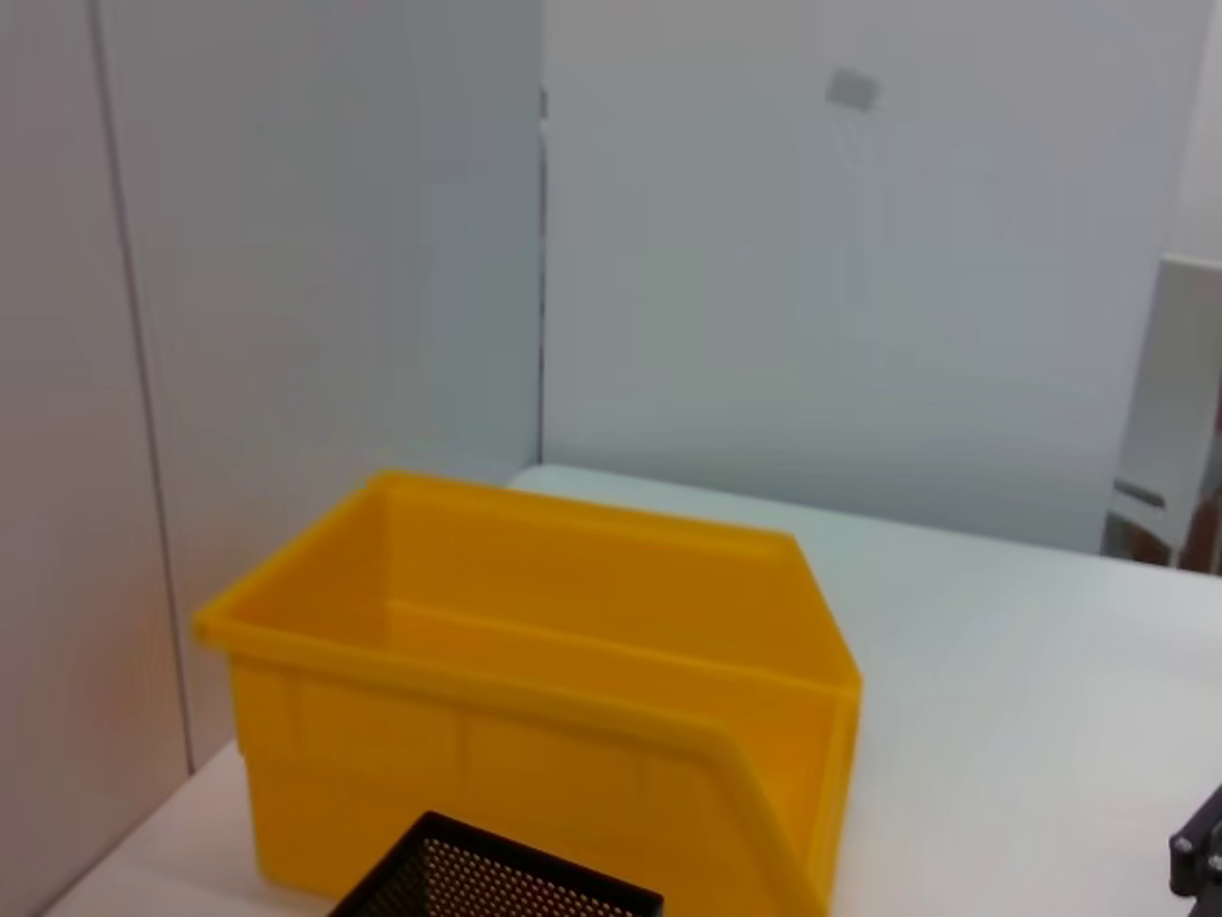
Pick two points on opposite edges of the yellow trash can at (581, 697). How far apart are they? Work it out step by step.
Actual size ≈ 23.8 cm
Endpoints: (232, 676), (855, 714)
Size in the image = √((855 − 232)² + (714 − 676)²) = 624 px
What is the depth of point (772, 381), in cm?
81.7
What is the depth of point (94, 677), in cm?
43.8
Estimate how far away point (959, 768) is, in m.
0.530
